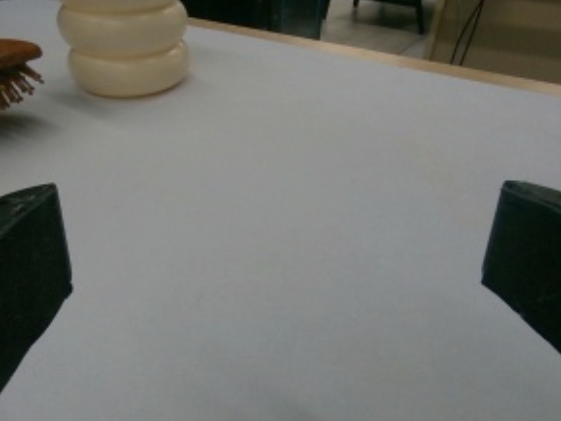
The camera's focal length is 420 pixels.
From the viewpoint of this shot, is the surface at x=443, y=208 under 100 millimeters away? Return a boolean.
False
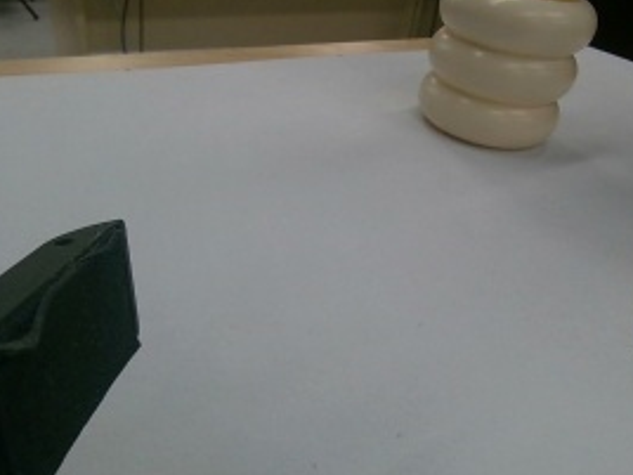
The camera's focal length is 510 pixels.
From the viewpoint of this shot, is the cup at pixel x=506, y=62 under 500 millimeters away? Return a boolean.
True
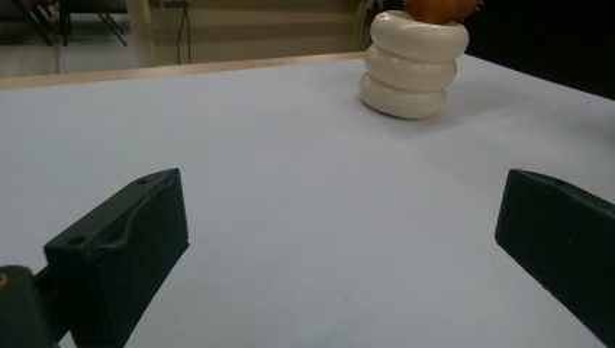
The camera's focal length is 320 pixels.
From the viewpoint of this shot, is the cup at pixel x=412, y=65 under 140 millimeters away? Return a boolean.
False
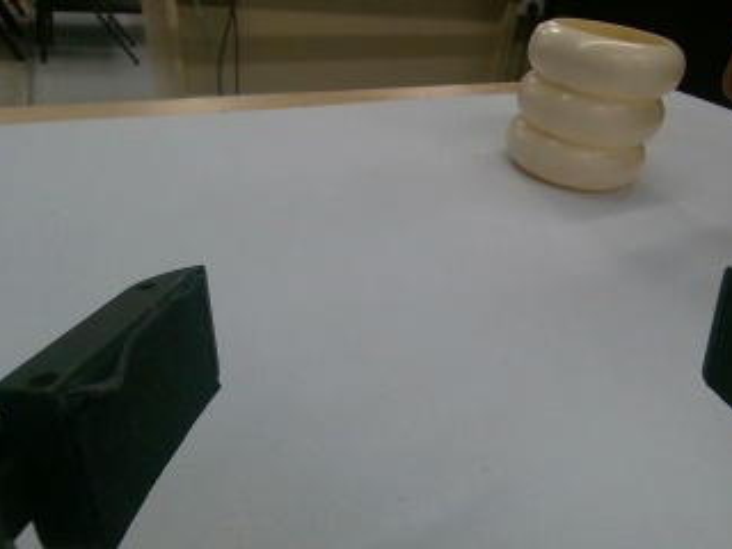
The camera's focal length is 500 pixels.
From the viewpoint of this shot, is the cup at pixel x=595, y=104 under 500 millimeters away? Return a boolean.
True
